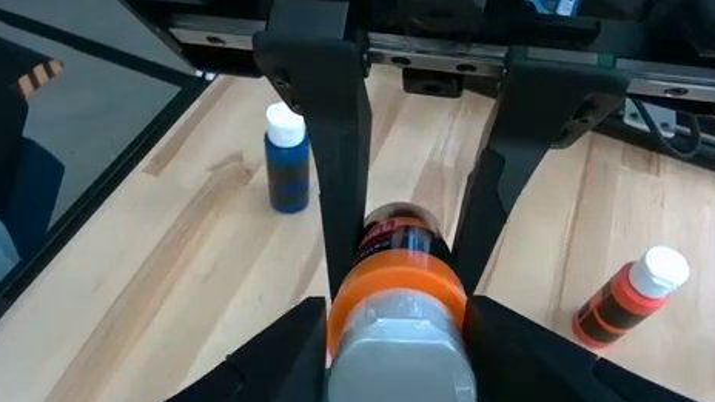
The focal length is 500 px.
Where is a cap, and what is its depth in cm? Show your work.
Position in the image: (401, 381)
Edge pixels: (330, 375), (472, 375)
Size in the image = 472 - 330 = 142 px
True size ≈ 2.5 cm
Distance from the camera = focal length × true size / size in the image = 500 × 2.5 / 142 = 8.8 cm
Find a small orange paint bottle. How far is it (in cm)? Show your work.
Position in the image: (631, 296)
Edge pixels: (611, 277), (647, 315)
Size in the image = √((647 - 611)² + (315 - 277)²) = 52 px
True size ≈ 3.2 cm
Distance from the camera = focal length × true size / size in the image = 500 × 3.2 / 52 = 30.8 cm
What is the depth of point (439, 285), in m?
0.107
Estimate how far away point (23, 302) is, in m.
0.358
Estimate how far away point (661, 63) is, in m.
0.135
